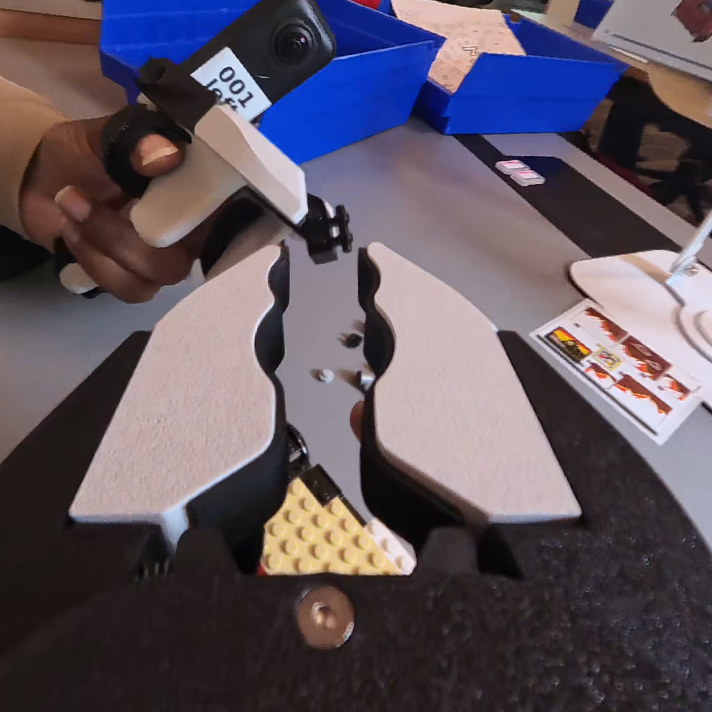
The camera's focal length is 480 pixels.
farther item, the point at (55,446) vs the point at (39,207)	the point at (39,207)
the point at (512,291) distance from lens	38cm
the point at (511,496) depth value	7cm
the point at (680,513) depth estimate	7cm
est. distance the point at (207,481) to the point at (680,513)	6cm
the point at (207,481) depth estimate	7cm
camera range to the point at (598,138)	242cm
